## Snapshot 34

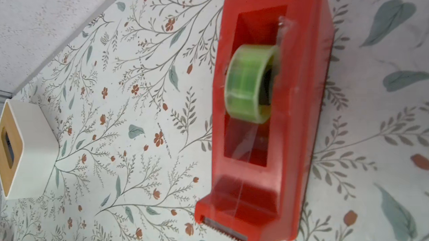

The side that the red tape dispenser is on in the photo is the right.
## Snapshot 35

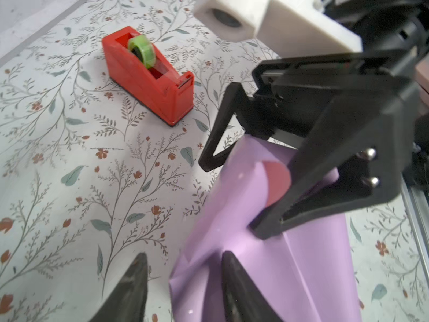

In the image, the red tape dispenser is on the left.
